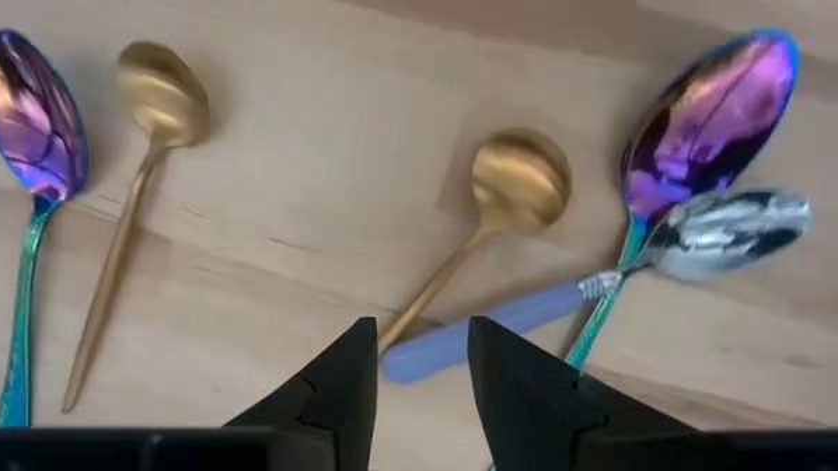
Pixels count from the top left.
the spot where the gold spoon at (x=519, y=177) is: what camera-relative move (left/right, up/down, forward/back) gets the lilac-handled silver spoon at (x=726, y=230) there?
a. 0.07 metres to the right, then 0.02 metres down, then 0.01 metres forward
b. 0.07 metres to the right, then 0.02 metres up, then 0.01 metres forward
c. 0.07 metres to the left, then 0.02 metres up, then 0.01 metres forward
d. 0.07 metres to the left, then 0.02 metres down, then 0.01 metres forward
c. 0.07 metres to the left, then 0.02 metres up, then 0.01 metres forward

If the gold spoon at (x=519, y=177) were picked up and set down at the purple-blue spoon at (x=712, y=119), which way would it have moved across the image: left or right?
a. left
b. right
b. right

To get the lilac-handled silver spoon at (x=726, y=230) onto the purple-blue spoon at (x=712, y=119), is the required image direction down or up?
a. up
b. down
a. up

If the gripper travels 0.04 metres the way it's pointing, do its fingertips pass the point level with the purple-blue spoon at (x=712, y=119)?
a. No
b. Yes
a. No

